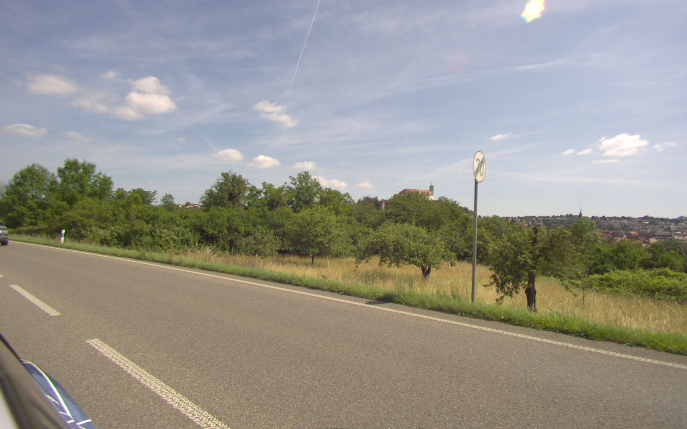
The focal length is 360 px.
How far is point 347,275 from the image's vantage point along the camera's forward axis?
25490 millimetres

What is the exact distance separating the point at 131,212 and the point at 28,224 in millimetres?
33654

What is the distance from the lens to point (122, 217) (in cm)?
3562

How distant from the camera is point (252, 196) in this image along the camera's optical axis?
49.7 m

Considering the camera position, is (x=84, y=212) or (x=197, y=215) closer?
(x=84, y=212)

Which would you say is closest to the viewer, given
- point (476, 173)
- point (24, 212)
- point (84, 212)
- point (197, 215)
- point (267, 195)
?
point (476, 173)

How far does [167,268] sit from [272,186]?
40.3 m

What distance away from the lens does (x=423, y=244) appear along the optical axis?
20.2m

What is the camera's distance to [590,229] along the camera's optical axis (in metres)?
62.9

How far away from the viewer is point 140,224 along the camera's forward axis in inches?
1321

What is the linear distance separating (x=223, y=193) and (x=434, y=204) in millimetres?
44666

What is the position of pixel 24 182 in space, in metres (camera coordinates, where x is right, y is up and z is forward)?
(-48.94, 4.66, 55.61)

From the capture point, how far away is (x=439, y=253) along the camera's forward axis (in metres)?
21.3

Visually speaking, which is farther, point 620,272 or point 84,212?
point 84,212

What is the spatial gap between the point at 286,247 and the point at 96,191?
30.1 m

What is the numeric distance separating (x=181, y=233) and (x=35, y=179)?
3768 centimetres

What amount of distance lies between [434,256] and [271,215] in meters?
26.9

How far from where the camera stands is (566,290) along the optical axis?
11.9 meters

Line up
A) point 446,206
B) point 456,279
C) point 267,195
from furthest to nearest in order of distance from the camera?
point 446,206, point 267,195, point 456,279

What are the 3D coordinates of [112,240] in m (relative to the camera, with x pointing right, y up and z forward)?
(-20.72, -2.38, 32.79)

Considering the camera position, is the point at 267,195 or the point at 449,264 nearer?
the point at 449,264

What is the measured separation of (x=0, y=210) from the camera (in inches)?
2197

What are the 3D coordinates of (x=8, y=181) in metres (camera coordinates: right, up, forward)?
(-51.81, 4.80, 56.15)
